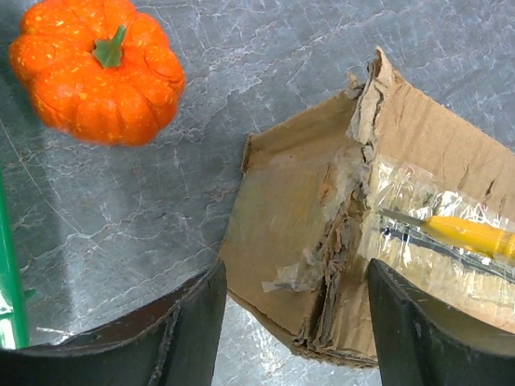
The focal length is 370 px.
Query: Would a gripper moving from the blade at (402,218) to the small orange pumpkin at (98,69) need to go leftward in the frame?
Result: yes
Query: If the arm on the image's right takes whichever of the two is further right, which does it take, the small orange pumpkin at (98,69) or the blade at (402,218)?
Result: the blade
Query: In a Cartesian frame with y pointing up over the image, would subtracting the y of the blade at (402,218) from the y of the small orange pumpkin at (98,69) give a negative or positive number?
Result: positive
